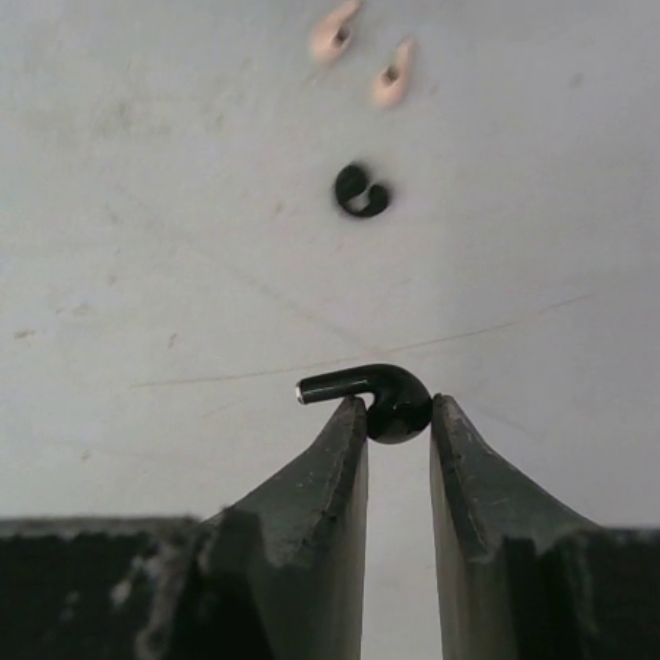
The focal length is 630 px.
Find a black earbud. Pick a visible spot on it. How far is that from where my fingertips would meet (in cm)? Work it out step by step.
Where the fingertips would meet: pixel (398, 407), depth ≈ 14.9 cm
Black earbud: pixel (355, 187), depth ≈ 28.3 cm
Forward = object depth − fingertip depth = 28.3 − 14.9 = 13.4 cm
Right of the fingertips ≈ -2.0 cm
Down from the fingertips ≈ -8.2 cm
Total distance = √(forward² + right² + down²) = √(13.4² + (-2.0)² + (-8.2)²) = 15.8 cm
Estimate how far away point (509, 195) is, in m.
0.315
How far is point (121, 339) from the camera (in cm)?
27.1
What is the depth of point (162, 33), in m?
0.252
